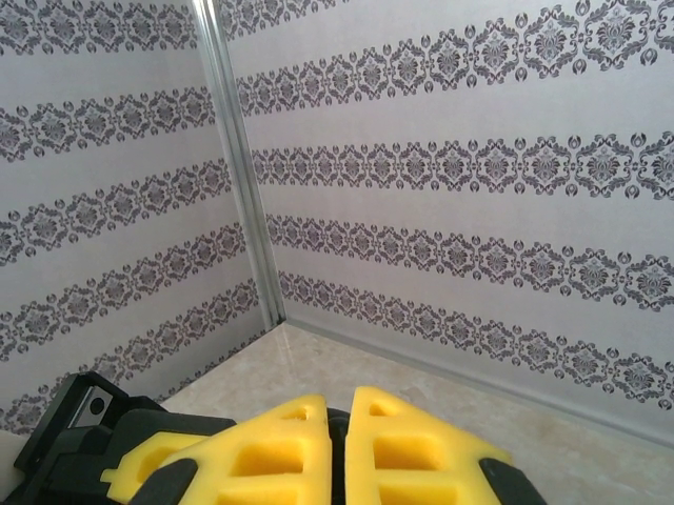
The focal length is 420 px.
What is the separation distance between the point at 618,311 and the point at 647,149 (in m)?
0.196

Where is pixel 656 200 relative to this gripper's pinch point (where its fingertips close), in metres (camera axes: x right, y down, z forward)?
(0.342, -0.096, 0.346)

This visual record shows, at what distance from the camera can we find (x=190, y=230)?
79.9cm

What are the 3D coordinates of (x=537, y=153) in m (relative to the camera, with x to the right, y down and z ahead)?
(0.243, -0.126, 0.499)

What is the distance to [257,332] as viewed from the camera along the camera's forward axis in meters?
0.965

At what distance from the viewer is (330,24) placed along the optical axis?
0.618 metres

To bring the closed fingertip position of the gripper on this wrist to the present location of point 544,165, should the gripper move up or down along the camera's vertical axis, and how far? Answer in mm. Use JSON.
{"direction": "up", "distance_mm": 146}

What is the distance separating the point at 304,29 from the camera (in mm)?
650

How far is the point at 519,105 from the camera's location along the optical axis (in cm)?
49.2

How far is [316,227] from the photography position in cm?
80.4

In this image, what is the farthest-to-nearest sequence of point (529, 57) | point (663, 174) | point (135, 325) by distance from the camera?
point (135, 325), point (529, 57), point (663, 174)

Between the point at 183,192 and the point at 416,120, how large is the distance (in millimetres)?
450

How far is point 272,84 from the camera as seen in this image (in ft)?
2.421

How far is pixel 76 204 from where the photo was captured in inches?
25.34

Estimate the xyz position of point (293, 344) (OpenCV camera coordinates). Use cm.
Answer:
(-8.9, 17.7, 83.6)

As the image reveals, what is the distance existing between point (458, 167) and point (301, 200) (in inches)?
12.99

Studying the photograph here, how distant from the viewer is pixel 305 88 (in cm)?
69.3

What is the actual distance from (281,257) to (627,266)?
63.0cm

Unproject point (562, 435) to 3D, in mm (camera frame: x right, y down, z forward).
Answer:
(296, 234, 538)

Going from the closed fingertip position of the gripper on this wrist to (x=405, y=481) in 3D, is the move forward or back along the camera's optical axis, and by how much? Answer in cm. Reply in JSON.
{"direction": "back", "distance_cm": 3.5}

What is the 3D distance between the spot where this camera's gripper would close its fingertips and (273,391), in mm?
656

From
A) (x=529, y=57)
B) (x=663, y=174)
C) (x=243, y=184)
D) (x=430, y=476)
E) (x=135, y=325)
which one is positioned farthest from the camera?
(x=243, y=184)

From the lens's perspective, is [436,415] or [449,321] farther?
[449,321]

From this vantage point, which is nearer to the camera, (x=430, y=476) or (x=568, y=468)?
(x=430, y=476)

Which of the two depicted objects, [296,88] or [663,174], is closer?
[663,174]

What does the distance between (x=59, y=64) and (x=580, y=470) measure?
2.905ft

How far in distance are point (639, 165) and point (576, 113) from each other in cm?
8.7
